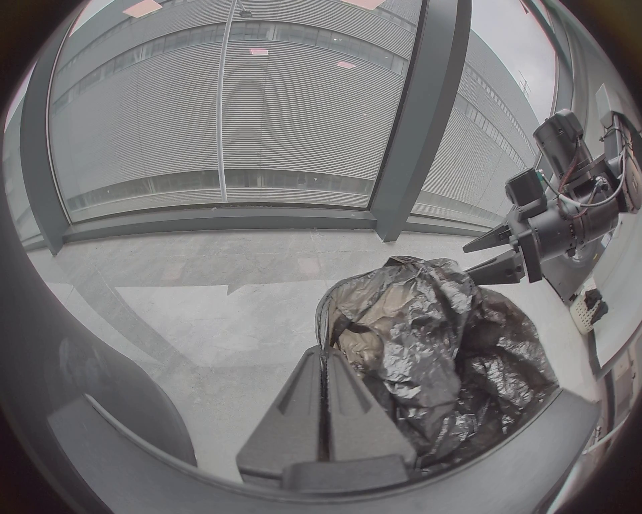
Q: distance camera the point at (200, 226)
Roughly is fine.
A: 49 cm
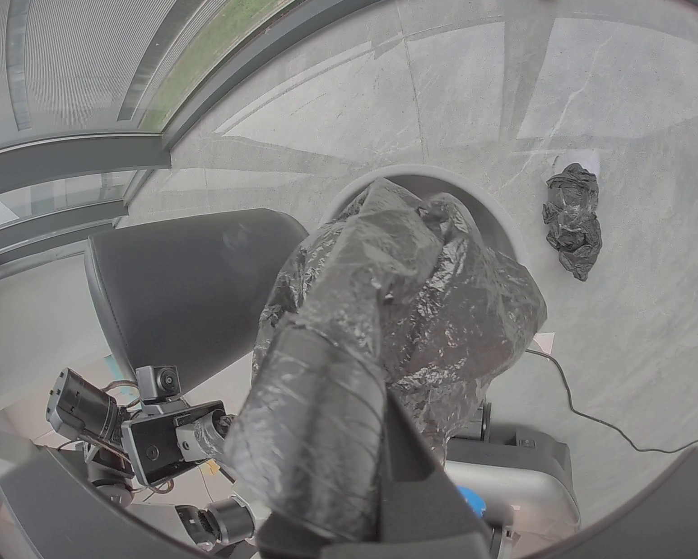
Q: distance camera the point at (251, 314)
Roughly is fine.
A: 41 cm
